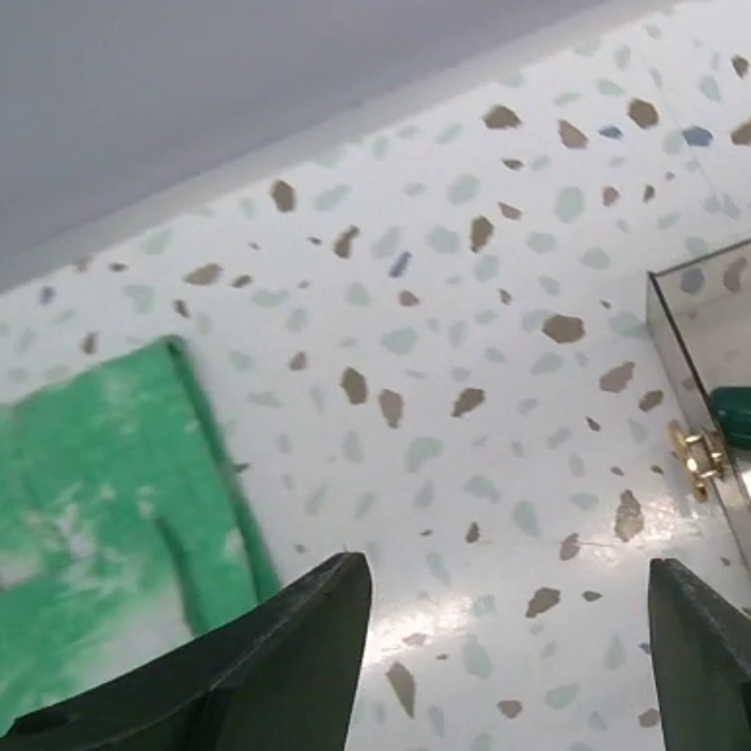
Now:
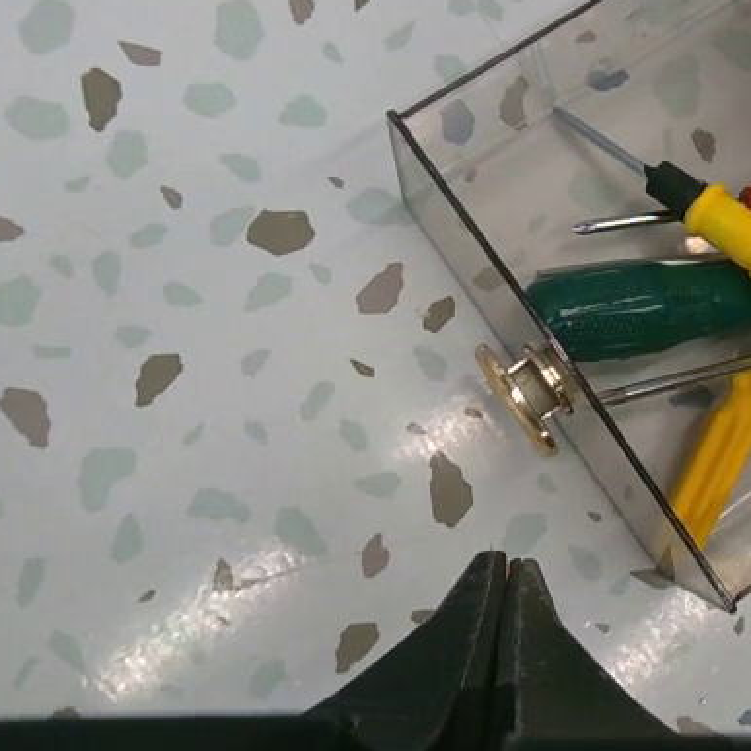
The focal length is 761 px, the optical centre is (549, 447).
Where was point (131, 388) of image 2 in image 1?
[451, 404]
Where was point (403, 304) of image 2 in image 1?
[629, 389]
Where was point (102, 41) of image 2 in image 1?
[489, 201]
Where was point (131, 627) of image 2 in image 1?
[413, 548]
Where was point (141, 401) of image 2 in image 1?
[454, 414]
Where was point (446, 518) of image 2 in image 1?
[622, 535]
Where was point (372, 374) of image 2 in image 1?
[598, 429]
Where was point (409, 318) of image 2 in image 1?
[631, 398]
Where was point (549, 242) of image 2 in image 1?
[738, 369]
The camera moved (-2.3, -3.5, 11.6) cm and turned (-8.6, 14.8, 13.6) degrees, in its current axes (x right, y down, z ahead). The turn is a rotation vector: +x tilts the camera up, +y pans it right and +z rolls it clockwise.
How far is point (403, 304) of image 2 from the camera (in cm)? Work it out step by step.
Same point in image 1: (629, 389)
Lens distortion: small
Corrected for the turn = (629, 389) rotated by (8.6, -14.8, -13.6) degrees = (402, 277)
Disparity in y = 277 - 304 = -27 px
Pixels from centre = 277 - 447 = -170 px
Depth = (focal length * move down - pixels from centre * move ahead) / disparity = (761 * (-3.5) - (-170) * 11.6) / (-27) = (-2663.5 - (-1972)) / (-27) = -691.5 / (-27) = 25.6 cm
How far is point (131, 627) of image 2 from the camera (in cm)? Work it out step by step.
Same point in image 1: (413, 548)
Lens distortion: small
Corrected for the turn = (413, 548) rotated by (8.6, -14.8, -13.6) degrees = (217, 493)
Disparity in y = 493 - 627 = -134 px
Pixels from centre = 493 - 447 = 46 px
Depth = (focal length * move down - pixels from centre * move ahead) / disparity = (761 * (-3.5) - 46 * 11.6) / (-134) = (-2663.5 - 533.6) / (-134) = -3197.1 / (-134) = 23.9 cm
